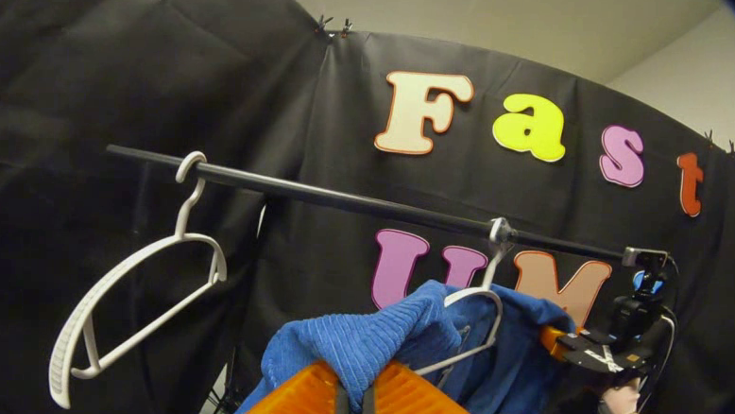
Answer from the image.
depth at the rail at pixel (x=337, y=197) ... 27.4 cm
depth at the spot at (x=479, y=78) ... 83.2 cm
depth at the spot at (x=576, y=235) ... 68.6 cm
depth at the spot at (x=440, y=178) ... 82.0 cm
